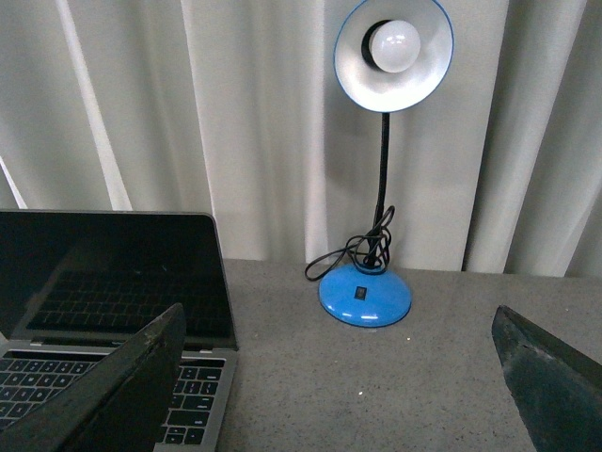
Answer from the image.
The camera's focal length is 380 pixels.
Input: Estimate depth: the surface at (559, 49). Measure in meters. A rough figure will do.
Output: 0.44 m
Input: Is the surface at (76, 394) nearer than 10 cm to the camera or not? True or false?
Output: true
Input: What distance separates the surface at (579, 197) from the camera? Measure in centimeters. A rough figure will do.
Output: 53 cm
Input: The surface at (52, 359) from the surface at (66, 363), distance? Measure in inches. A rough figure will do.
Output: 1 in
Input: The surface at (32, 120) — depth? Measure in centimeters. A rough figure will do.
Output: 58 cm
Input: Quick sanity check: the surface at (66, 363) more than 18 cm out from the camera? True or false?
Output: true
